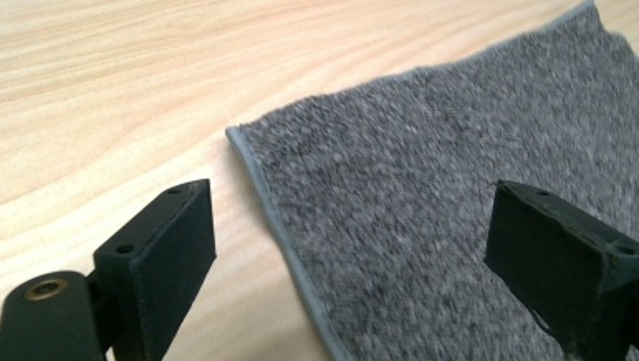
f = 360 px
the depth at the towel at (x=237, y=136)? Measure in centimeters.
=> 15.4cm
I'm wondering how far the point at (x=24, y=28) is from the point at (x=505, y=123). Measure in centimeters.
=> 24.9cm
